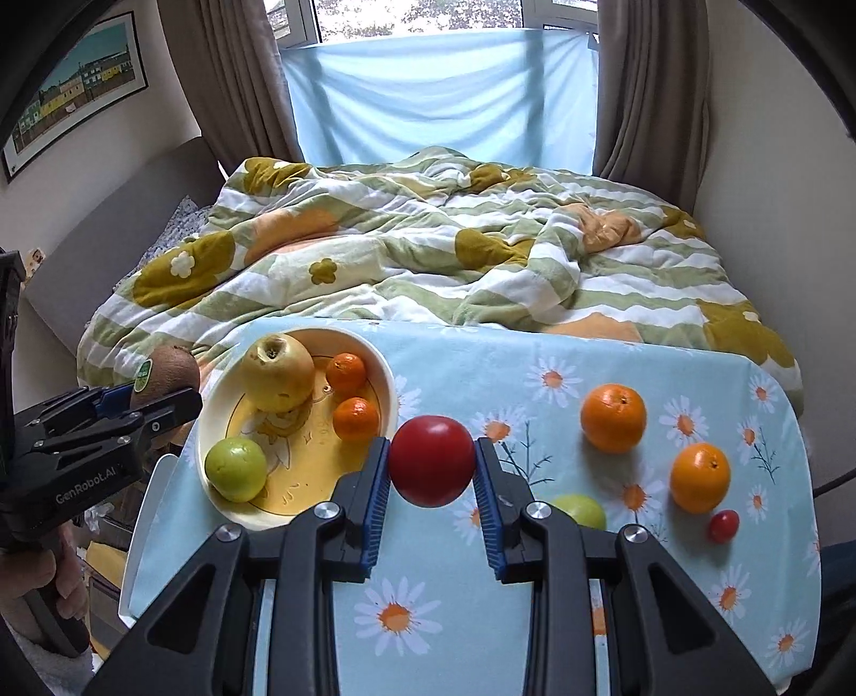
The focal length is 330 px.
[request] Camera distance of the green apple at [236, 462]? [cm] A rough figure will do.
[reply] 21cm
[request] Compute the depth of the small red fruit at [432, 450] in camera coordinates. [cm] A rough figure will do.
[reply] 10cm
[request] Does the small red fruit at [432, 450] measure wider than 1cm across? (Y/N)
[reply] Y
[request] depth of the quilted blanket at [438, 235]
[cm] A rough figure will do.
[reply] 68cm
